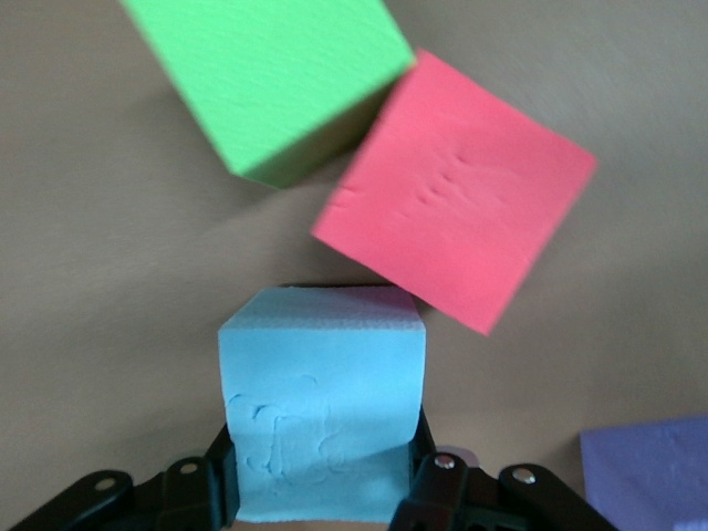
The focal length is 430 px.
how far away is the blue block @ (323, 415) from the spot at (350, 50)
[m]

0.103 m

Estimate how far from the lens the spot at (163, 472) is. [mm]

117 mm

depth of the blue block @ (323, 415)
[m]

0.123 m

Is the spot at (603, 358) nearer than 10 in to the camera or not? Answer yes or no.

yes

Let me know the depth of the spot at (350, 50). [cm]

11.8 cm

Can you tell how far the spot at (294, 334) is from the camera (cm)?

11.9 cm

